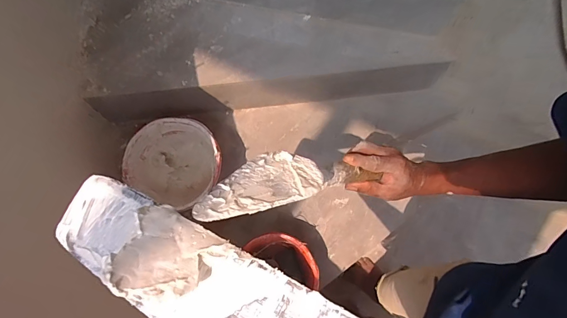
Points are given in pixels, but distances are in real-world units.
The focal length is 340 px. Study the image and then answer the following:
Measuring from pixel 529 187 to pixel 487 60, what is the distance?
0.55m

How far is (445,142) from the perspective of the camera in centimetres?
118.1

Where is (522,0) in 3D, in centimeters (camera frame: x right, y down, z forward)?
(49.0, -32.5, 69.4)

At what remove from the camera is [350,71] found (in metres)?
0.92

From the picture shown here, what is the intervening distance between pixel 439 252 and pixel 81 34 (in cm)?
150.7

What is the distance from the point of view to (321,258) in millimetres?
1108

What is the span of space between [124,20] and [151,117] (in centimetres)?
28.1

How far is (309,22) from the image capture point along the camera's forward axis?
0.97 meters

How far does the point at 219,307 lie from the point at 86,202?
0.14 metres

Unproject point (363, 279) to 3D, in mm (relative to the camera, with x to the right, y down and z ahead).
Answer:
(293, 441, 1238)

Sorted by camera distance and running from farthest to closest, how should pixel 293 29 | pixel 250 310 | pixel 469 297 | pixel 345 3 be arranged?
pixel 293 29 > pixel 345 3 > pixel 469 297 > pixel 250 310

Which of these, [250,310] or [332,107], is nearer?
[250,310]

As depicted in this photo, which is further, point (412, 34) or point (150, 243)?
point (412, 34)

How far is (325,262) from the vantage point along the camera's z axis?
110.2 centimetres

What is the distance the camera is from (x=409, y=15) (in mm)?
878

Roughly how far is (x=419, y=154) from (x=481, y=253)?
56.8cm

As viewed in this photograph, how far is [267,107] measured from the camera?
41.68 inches

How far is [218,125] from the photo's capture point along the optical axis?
1.04 metres

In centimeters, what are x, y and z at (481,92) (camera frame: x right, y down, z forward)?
(57.5, -19.5, 98.2)

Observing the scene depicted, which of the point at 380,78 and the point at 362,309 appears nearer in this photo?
the point at 380,78

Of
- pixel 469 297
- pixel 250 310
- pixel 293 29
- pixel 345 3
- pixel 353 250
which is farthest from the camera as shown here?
pixel 353 250

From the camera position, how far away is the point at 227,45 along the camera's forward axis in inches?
36.85

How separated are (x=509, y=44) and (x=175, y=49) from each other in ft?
2.79
